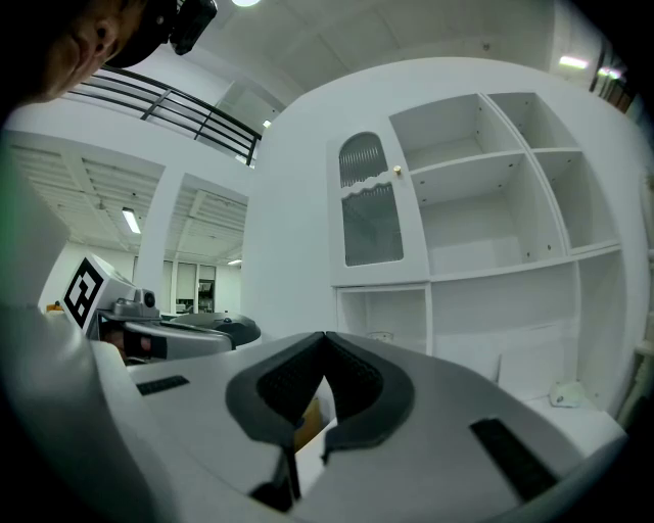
<question>If I drew a straight line from the spot at pixel x=257, y=155 to the cabinet door at x=370, y=208, how long would it be? Use m.</question>
<answer>2.24 m</answer>
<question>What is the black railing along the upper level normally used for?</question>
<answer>Keeping people from falling</answer>
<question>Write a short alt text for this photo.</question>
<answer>Robot gripper facing a white shelving unit</answer>
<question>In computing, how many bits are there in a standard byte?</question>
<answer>Eight bits</answer>
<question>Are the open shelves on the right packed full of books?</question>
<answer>No, the shelves are mostly empty.</answer>
<question>Tell me the distance between the spot at pixel x=227, y=216 and the spot at pixel x=218, y=299. Use m.</question>
<answer>4.42 m</answer>
